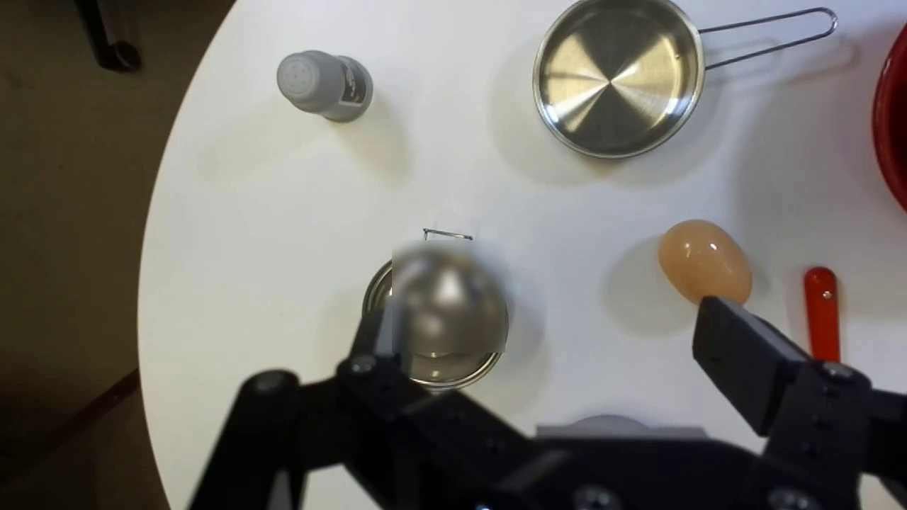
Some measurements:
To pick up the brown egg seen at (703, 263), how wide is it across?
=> 43 millimeters
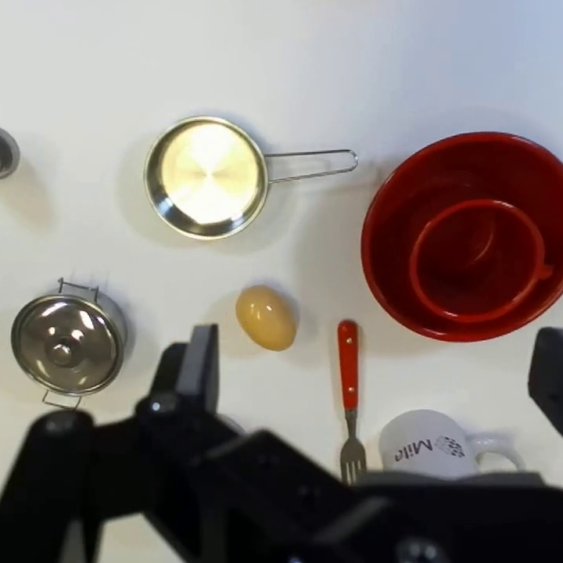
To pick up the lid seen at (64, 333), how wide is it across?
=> 97 millimeters
